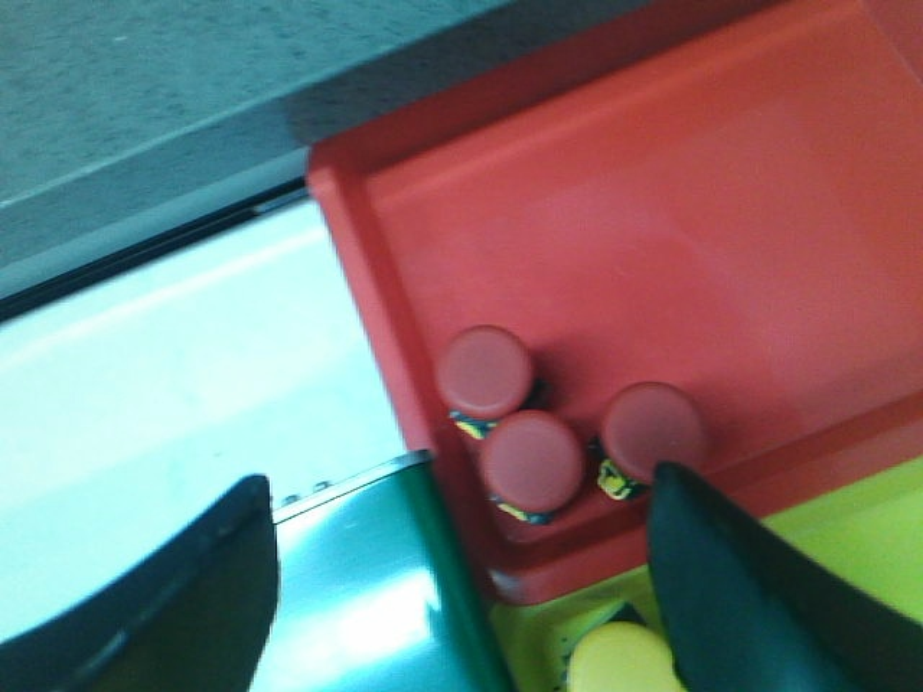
**Question:** From where this photo was taken, how far away is the yellow button at pixel (620, 656) (cm)?
**Answer:** about 23.9 cm

**Question:** open gripper how much for the red button at pixel (530, 454) (cm)?
**Answer:** about 3.7 cm

**Question:** What's the depth of the red tray in this frame (cm)?
**Answer:** about 35.8 cm

**Question:** In three-dimensional space, how far apart are the red button at pixel (530, 454) and the yellow button at pixel (620, 656) (cm)?
**Answer:** about 7.2 cm

